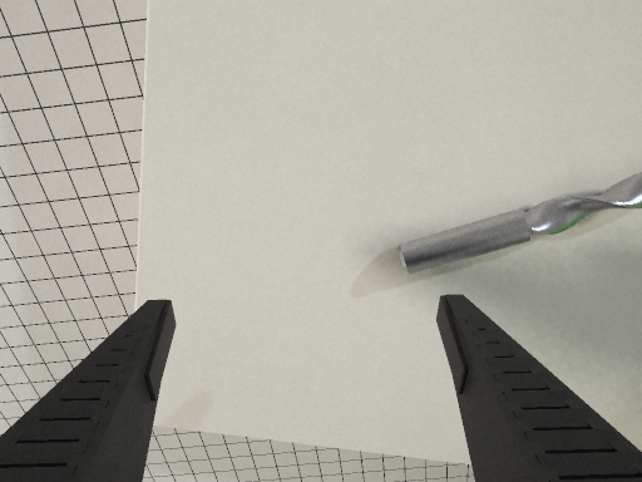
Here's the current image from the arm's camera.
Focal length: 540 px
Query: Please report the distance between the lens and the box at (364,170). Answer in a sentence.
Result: The camera is 6.1 inches from the box at (364,170).
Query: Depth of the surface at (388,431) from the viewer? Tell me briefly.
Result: Close to 8.7 inches.
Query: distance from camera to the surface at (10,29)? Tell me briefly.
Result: Estimated at 7.2 inches.
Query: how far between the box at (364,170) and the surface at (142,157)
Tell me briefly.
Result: About 2.5 inches apart.
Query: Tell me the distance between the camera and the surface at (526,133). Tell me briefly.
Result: Around 5.9 inches.
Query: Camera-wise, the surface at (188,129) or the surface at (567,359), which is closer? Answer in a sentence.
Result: That's the surface at (188,129).
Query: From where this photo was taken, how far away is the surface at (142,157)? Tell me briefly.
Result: Maybe 6.0 inches.
